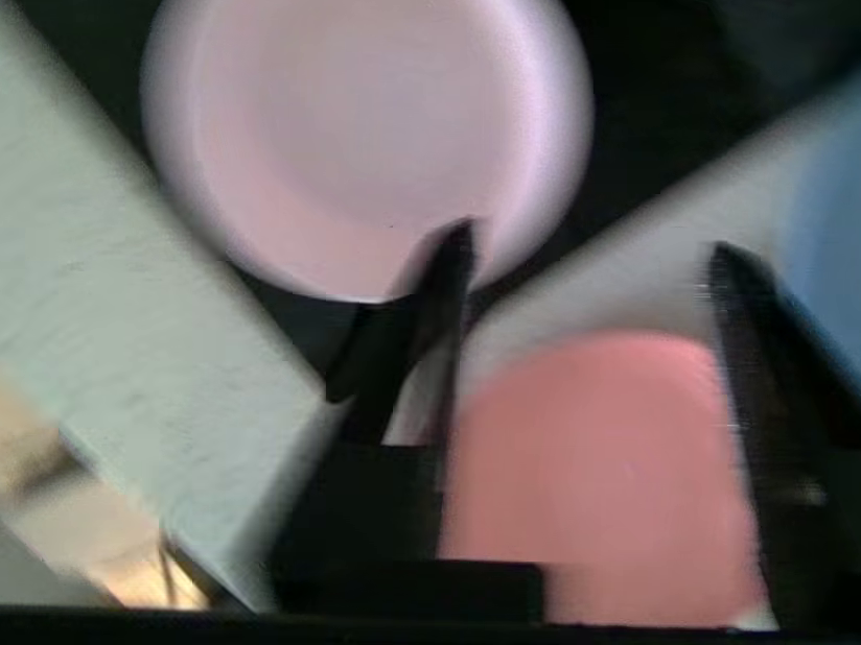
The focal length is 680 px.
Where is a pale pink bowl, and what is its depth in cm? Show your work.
Location: (366, 88)
Edge pixels: (150, 137), (584, 62)
Span in pixels = sqrt((584 - 150)^2 + (137 - 62)^2) = 440 px
Physical span: about 17.9 cm
Depth = focal length * physical span / span in pixels = 680 * 17.9 / 440 = 27.7 cm
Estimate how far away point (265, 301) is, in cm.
30.4
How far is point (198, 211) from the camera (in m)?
0.288
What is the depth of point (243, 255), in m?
0.291
